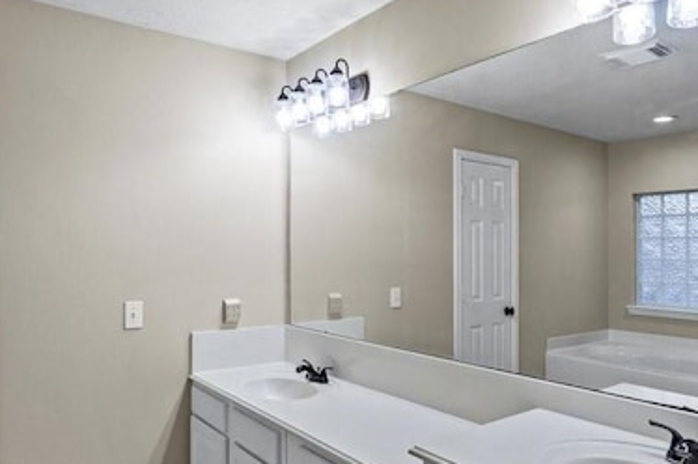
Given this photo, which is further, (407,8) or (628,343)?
(407,8)

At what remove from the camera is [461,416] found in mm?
1927

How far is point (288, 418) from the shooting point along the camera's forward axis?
6.21ft

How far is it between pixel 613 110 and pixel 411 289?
1.00 meters

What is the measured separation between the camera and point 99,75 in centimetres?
245

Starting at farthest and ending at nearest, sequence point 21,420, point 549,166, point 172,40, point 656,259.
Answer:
point 172,40
point 21,420
point 549,166
point 656,259

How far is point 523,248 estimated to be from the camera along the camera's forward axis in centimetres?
189

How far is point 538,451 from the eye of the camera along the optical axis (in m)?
1.32

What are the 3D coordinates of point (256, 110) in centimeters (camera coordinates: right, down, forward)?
(-48, -62, 288)

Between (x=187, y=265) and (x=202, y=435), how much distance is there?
789mm

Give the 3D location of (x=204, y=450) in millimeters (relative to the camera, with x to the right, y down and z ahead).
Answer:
(-651, 984, 2415)

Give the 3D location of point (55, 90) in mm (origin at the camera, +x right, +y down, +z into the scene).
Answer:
(-1243, -594, 2339)

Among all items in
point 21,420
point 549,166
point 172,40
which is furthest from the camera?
point 172,40

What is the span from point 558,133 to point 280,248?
1576mm

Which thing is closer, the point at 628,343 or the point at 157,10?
the point at 628,343

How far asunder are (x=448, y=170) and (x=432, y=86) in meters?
0.33

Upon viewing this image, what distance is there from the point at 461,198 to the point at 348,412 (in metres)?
0.90

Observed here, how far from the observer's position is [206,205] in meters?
2.69

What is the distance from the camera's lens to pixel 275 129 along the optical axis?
9.65 feet

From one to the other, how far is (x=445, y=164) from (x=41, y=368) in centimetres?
185

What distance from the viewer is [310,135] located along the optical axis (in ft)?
9.28

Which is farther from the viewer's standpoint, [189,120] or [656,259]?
[189,120]

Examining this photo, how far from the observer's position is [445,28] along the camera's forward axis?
2.11 metres
